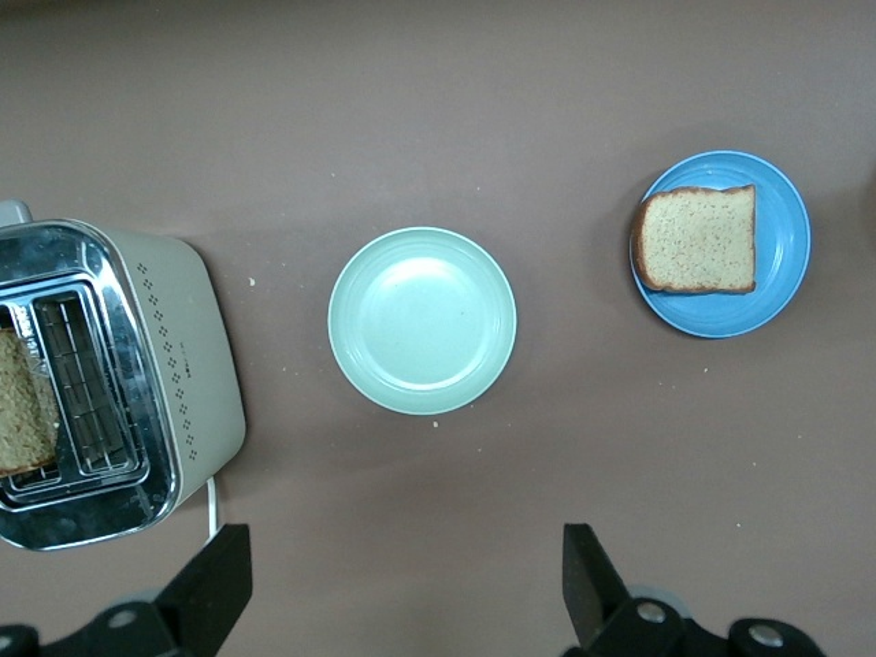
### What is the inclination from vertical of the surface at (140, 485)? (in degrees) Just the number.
87

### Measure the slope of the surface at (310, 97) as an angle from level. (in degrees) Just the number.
0

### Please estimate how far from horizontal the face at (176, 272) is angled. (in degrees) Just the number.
89

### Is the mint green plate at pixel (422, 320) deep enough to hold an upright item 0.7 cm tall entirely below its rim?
Yes.

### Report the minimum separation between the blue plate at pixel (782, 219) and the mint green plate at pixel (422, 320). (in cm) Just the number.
13.2

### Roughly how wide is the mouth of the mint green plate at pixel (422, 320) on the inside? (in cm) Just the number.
18.5

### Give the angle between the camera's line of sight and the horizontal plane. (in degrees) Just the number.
85

